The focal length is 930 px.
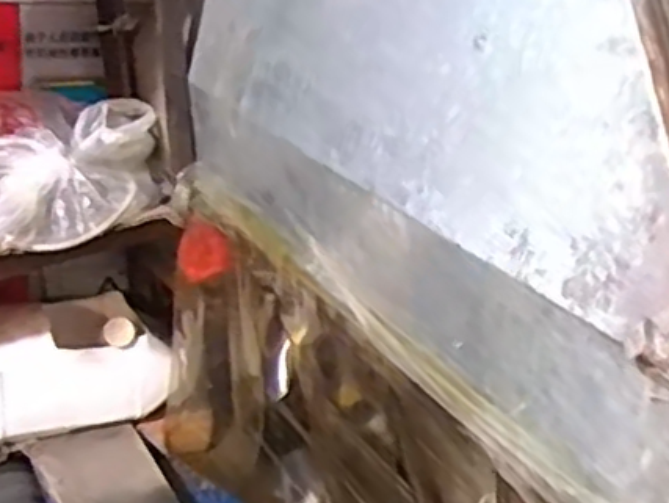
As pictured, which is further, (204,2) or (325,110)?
(204,2)

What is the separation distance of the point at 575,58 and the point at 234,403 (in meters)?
0.695

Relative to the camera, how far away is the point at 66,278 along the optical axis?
1.219 m

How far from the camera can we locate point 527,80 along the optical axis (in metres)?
0.611

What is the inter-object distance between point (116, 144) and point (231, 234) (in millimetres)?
177

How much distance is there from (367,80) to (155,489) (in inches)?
26.93

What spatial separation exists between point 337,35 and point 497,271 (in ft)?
0.909

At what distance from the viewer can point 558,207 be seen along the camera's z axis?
1.878 ft

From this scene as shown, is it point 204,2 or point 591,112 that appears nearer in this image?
point 591,112

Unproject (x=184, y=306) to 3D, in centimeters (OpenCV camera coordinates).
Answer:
(-18.0, 6.6, 109.9)

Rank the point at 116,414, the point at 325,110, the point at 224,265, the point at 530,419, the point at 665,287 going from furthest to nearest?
the point at 116,414 → the point at 224,265 → the point at 325,110 → the point at 530,419 → the point at 665,287

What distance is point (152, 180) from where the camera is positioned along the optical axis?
1.109m

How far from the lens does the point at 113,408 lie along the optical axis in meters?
1.128

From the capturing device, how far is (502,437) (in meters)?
0.661

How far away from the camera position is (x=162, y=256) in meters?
1.341

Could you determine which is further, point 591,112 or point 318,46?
point 318,46

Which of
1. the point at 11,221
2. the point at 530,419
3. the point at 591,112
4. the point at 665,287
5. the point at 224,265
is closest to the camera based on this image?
the point at 665,287

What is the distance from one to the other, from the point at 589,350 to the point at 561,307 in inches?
1.13

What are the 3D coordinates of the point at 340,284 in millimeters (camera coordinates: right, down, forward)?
(5, 28, 797)

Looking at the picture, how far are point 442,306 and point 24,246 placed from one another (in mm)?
485

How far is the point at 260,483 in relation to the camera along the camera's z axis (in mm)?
1084

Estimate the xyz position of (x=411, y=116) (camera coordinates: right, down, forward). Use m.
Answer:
(0.055, -0.098, 0.685)

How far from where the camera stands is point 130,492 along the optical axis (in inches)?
46.33
